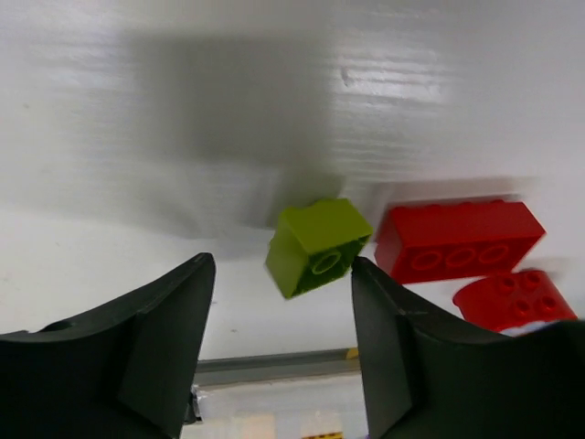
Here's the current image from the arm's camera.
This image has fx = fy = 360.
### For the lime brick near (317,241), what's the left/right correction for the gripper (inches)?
Right by 0.6 inches.

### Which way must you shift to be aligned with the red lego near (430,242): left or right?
Right.

